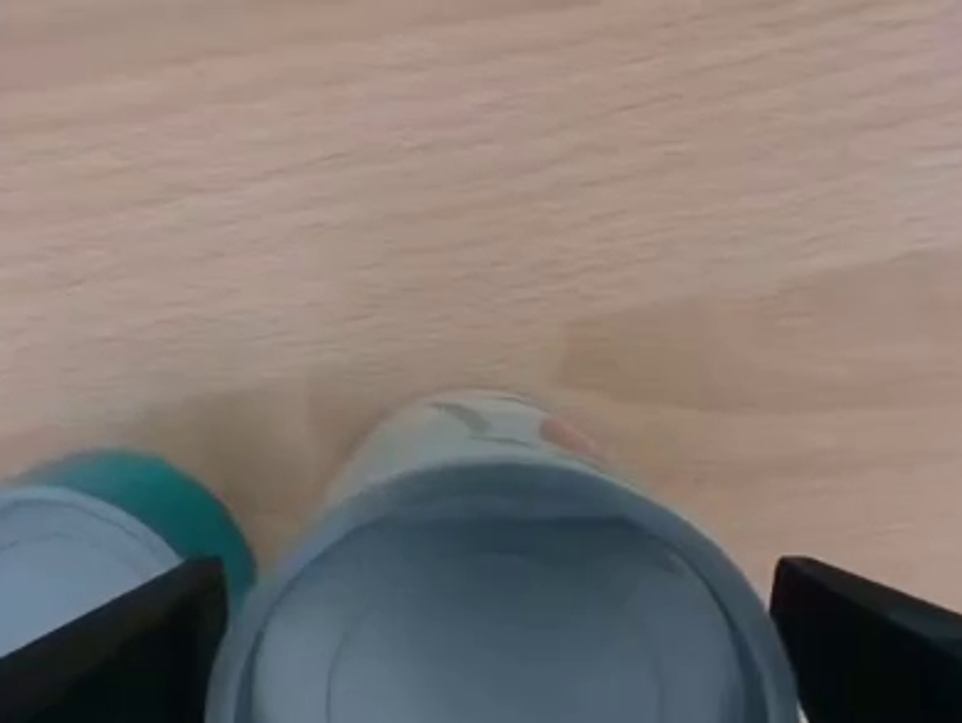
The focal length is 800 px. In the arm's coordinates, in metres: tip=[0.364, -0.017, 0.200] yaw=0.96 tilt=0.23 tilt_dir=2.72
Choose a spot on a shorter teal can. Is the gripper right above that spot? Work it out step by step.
Shorter teal can: pixel (23, 605)
Going straight down, the gripper lands at: (512, 583)
Gap right in the picture ~ -0.085 m
Gap up in the picture ~ -0.014 m
Picture right, in the arm's axes = (cos(yaw), sin(yaw)) = (cos(0.96), sin(0.96)) = (0.574, 0.819)
Picture up, in the arm's axes = (-sin(yaw), cos(yaw)) = (-0.819, 0.574)
Move = gap right * picture right + gap up * picture up = -0.085 * (0.574, 0.819) + (-0.014) * (-0.819, 0.574) = (-0.037, -0.078) m
Goal = tip + move = (0.364, -0.017) + (-0.037, -0.078) = (0.327, -0.095) m
Length of the move = sqrt((-0.037)**2 + (-0.078)**2) = 0.086 m
Lined up (within 0.02 m)? 0.086 >= 0.02, so no
